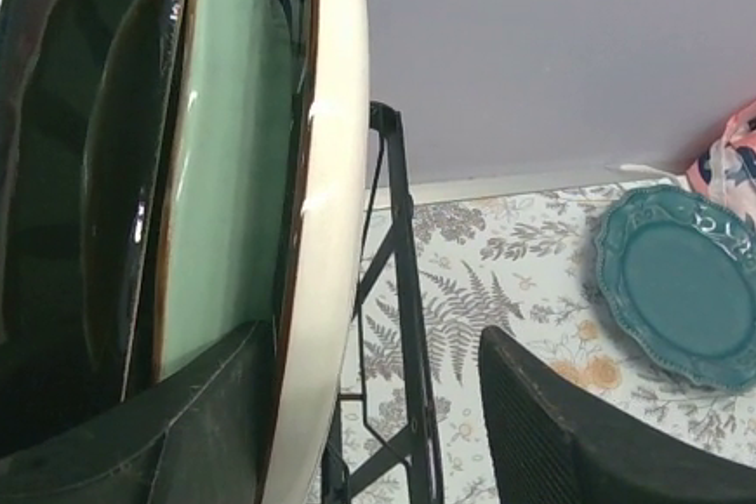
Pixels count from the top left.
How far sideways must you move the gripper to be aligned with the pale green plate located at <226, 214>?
Left 2.7 centimetres.
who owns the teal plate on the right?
Can't tell who owns it from a photo.
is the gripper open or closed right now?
It's open, with a clear gap between the two fingers.
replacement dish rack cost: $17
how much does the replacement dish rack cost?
$17
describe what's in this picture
Several plates stand upright in a black rack close to the camera, with dark gripper fingers at the bottom and a teal plate with an ornate rim lying on a floral-patterned surface to the right.
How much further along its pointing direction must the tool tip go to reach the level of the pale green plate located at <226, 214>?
0.7 centimetres.
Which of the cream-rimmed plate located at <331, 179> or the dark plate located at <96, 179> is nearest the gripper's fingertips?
The cream-rimmed plate.
